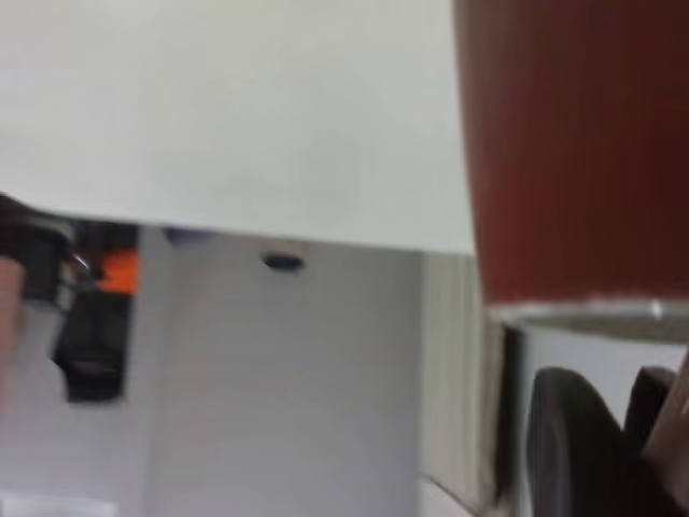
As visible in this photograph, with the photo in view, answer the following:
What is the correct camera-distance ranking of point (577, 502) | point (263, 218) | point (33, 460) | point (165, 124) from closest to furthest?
point (577, 502) → point (165, 124) → point (263, 218) → point (33, 460)

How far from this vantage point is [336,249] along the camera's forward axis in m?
1.16

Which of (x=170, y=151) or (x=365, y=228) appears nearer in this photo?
(x=170, y=151)

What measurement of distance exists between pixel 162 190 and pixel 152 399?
78.8cm

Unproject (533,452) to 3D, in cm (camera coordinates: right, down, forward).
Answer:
(3.4, 3.5, 12.5)

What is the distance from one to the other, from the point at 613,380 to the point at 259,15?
604 mm

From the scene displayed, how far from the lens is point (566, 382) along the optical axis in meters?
0.12

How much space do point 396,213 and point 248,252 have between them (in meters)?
0.76

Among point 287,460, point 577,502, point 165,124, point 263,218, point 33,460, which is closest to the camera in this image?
point 577,502

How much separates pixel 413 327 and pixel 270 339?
0.819ft

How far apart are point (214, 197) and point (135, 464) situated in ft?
2.73

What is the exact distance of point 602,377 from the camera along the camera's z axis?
2.396 feet

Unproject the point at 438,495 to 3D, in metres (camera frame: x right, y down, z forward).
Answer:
(0.132, 0.350, 1.009)

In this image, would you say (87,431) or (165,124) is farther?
(87,431)

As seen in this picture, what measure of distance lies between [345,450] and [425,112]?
0.91 metres

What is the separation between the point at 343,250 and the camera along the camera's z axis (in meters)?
1.16

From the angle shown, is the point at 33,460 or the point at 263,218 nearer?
the point at 263,218

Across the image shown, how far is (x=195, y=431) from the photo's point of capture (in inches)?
44.13

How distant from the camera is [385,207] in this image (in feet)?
1.38

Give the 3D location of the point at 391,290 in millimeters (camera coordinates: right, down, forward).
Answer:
(69, 42, 1155)

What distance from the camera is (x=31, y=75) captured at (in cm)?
29.2

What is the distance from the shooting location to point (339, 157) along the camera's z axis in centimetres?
34.8

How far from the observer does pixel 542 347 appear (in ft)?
2.92
